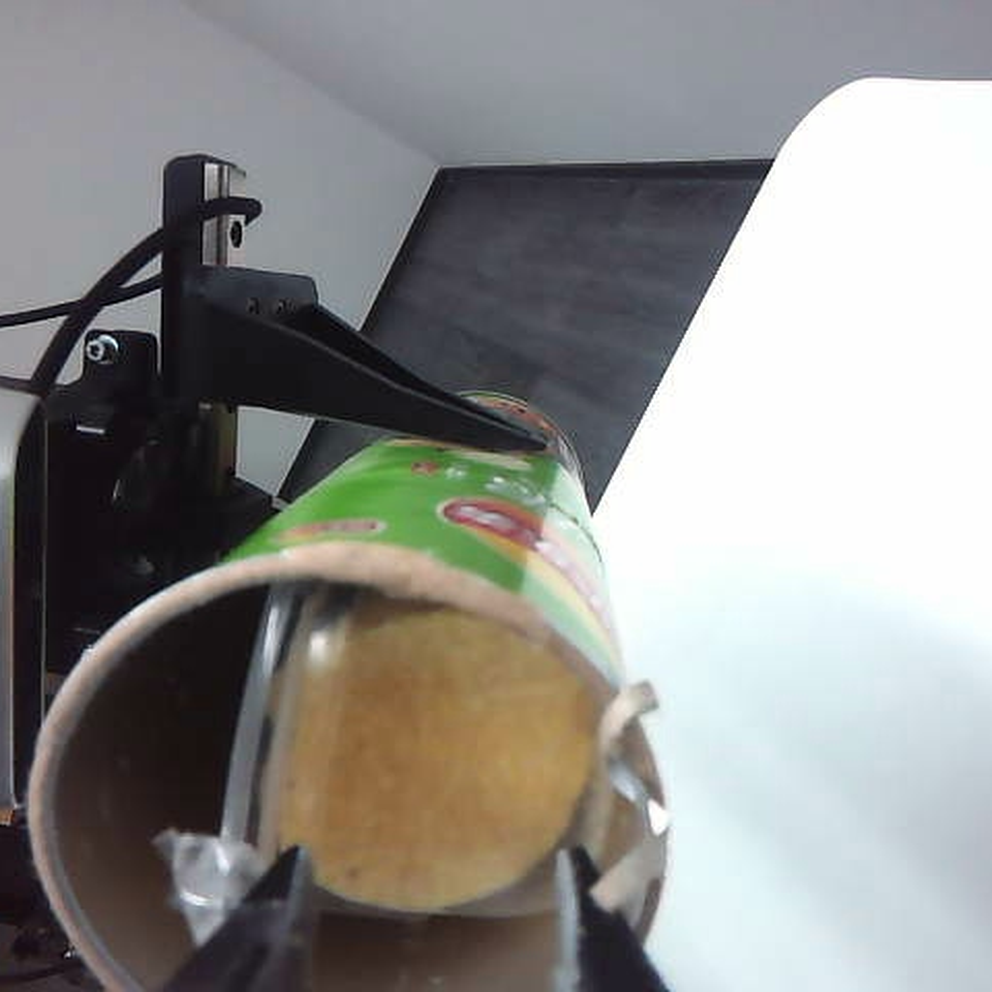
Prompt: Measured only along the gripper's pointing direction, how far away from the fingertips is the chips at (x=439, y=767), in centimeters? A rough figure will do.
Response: About 3 centimeters.

